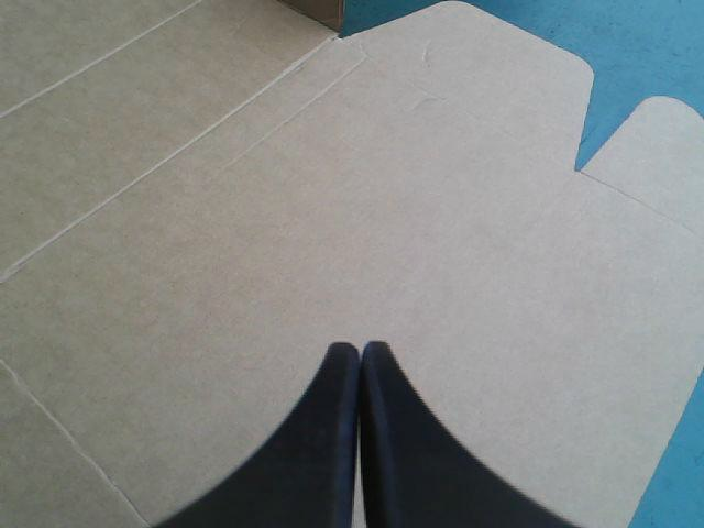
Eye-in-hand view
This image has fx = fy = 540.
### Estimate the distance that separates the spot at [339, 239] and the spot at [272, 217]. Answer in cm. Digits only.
3.9

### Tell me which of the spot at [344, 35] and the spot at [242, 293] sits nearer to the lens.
spot at [242, 293]

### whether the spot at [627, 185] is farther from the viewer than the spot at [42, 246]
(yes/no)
yes

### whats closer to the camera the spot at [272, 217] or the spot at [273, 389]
spot at [273, 389]

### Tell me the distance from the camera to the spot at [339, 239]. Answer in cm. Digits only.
28.7

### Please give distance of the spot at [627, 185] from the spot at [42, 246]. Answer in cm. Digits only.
32.0

